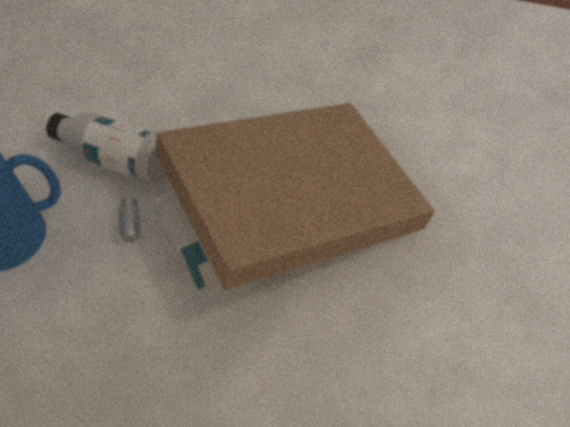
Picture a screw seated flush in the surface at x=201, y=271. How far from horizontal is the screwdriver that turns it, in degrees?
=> 1
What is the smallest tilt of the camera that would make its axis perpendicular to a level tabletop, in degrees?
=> 34
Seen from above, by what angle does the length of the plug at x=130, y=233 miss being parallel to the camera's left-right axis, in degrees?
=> 80
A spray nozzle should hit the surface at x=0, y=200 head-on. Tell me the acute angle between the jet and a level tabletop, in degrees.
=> 1
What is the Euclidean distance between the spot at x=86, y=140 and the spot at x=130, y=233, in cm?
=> 11
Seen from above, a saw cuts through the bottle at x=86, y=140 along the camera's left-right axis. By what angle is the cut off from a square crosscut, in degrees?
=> 63
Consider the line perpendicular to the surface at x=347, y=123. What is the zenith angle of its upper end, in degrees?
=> 17
